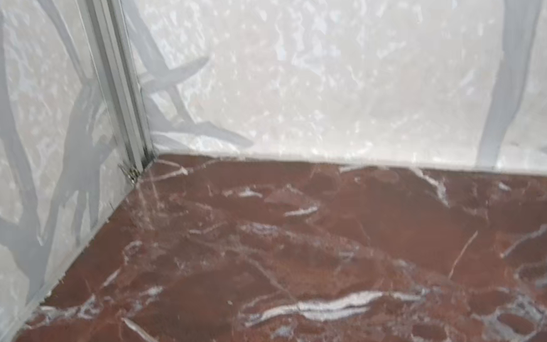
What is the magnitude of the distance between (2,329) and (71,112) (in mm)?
216

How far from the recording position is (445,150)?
1.550 feet

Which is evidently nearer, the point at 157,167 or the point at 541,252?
the point at 541,252

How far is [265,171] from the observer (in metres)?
0.453

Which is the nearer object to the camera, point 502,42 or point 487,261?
point 487,261

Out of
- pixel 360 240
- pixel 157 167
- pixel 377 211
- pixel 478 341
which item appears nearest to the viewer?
pixel 478 341

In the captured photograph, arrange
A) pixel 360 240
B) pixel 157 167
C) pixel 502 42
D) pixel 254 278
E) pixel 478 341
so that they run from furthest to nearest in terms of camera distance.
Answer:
pixel 157 167 > pixel 502 42 > pixel 360 240 > pixel 254 278 > pixel 478 341

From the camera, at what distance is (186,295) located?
0.313 m

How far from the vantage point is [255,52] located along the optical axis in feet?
1.532

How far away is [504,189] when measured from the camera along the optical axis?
406 millimetres

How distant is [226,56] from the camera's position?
475mm

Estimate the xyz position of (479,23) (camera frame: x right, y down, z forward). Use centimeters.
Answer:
(17.3, -11.4, 41.7)

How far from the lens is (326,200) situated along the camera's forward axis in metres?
0.405

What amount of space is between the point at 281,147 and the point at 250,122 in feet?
0.147

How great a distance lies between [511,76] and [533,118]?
0.045m

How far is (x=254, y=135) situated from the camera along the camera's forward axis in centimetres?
51.0

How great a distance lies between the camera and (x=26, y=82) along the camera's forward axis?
1.241 feet

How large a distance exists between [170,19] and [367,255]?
1.014ft

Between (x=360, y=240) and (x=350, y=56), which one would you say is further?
(x=350, y=56)

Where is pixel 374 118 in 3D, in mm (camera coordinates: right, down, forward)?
(101, -47, 473)

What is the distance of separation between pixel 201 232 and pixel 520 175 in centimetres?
29.4

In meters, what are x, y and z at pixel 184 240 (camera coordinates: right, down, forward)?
(-0.081, 0.059, 0.369)

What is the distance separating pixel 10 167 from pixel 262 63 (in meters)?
0.269
